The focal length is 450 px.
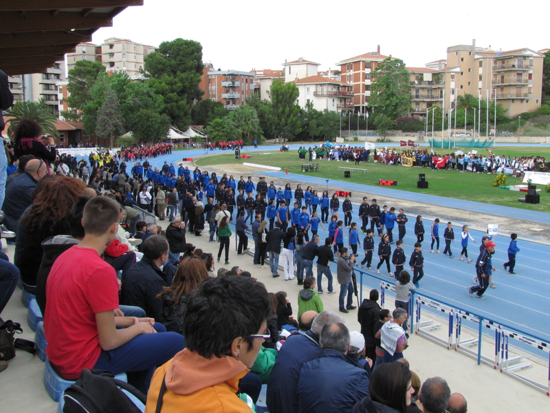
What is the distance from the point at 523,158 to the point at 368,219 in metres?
24.6

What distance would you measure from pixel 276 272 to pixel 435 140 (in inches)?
2385

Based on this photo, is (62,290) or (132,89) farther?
(132,89)

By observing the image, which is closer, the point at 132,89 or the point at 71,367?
the point at 71,367

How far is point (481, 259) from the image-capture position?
1230 cm

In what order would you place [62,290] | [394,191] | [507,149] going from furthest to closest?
1. [507,149]
2. [394,191]
3. [62,290]

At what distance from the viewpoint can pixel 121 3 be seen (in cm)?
746

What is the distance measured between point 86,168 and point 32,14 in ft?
59.6

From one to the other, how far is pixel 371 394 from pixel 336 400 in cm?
23

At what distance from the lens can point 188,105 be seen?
77125 millimetres

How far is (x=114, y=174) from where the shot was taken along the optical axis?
910 inches

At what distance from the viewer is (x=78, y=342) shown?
2.82 m

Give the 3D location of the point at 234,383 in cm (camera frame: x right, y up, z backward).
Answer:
(-17, -75, -190)

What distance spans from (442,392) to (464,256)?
13.5 meters

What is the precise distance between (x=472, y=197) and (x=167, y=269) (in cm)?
2576

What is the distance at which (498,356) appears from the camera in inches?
316

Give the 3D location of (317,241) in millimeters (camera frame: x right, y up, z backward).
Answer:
(1090, -912, -11602)

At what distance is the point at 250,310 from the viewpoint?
79.4 inches

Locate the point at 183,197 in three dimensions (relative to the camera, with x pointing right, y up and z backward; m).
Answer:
(-3.99, 0.41, -19.70)

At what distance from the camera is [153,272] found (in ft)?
14.5

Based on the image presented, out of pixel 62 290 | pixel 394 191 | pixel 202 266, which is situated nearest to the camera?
pixel 62 290

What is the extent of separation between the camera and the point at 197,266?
4.48 meters

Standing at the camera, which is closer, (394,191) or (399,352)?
(399,352)
